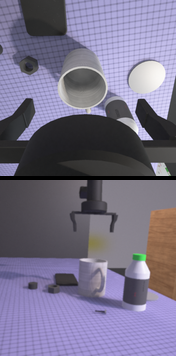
Compute the depth difference, the coaster at (146, 77) minus the point at (136, 9).
2.7 inches
Where along the depth axis is the mug at (82, 80), counting from the camera?
12.7 inches
The nut at (27, 69) — depth?
11.7 inches
Please determine whether the point at (10, 14) is closer to the camera than the bottle at (120, 112). (Y/N)
Y
